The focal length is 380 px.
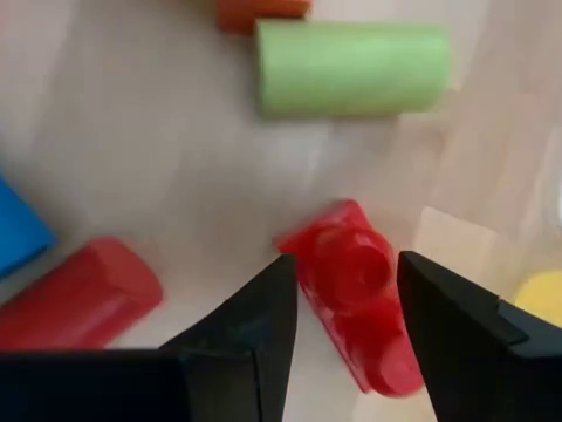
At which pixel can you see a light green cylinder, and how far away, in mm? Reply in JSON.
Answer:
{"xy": [355, 68], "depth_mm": 115}

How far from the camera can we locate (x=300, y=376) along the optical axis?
0.147 m

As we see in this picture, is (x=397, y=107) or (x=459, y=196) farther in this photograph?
(x=459, y=196)

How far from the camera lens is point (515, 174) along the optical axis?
155mm

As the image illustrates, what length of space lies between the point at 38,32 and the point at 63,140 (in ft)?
0.113

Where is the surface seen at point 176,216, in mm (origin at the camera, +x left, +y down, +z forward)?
(36, 2, 136)

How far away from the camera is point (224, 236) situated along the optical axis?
139mm

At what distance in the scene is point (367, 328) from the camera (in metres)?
0.124

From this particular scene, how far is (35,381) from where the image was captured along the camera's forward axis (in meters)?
0.038

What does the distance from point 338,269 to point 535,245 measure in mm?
102

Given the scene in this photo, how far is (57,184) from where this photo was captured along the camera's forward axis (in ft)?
0.427

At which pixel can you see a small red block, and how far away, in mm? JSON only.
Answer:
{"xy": [350, 287], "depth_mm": 118}

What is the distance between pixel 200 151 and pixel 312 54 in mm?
51

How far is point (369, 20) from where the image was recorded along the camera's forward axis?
142mm

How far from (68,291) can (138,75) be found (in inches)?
2.83

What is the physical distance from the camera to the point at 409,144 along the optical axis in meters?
0.147

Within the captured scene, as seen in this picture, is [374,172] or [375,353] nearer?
[375,353]

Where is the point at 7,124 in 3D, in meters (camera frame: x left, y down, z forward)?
(0.086, -0.027, 0.127)
